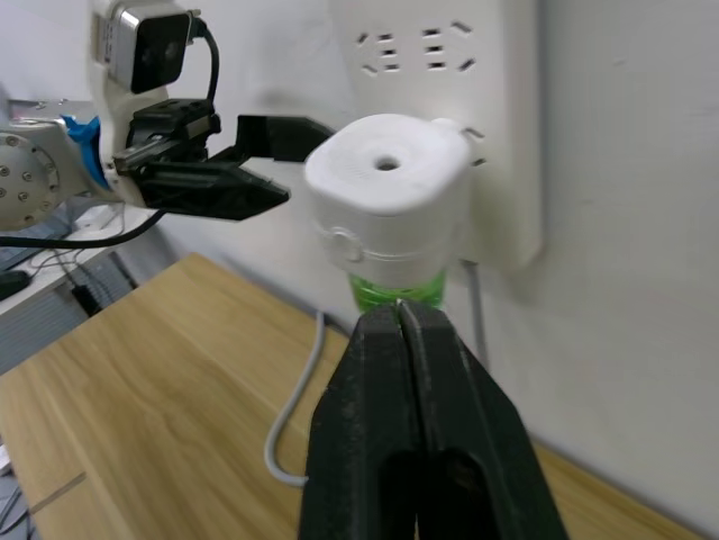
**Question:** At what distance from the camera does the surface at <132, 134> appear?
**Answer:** 252 mm

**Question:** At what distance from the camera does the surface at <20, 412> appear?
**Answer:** 542 mm

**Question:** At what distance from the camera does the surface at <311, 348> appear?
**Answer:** 529 mm

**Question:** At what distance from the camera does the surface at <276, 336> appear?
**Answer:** 555 mm

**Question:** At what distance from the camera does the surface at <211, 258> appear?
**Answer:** 770 mm

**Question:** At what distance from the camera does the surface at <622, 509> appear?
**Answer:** 323 mm

